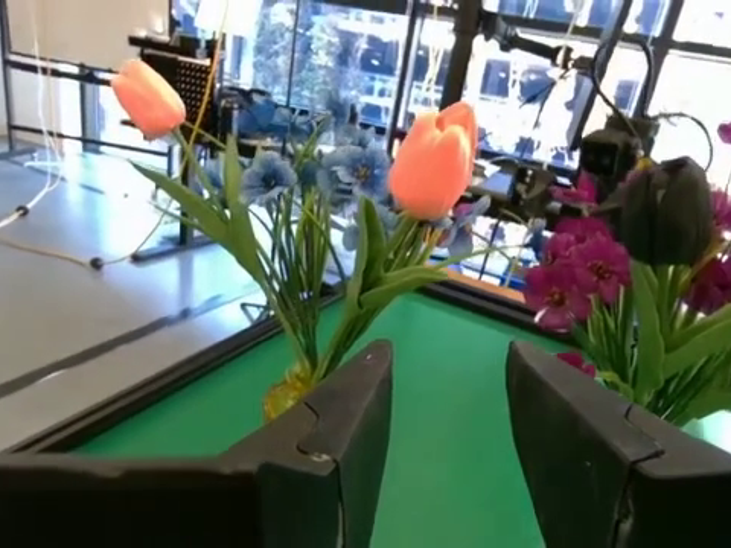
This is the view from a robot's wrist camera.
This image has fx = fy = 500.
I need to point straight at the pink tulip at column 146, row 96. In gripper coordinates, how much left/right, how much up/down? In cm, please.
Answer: Left: 16.9 cm; up: 5.8 cm.
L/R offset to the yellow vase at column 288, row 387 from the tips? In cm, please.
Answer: Left: 9.9 cm.
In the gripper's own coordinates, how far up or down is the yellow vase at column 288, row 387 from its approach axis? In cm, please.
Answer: Down: 15.0 cm.
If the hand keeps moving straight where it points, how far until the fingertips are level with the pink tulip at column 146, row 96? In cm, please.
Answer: 22.5 cm.
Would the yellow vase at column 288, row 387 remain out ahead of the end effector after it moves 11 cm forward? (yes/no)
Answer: Yes.
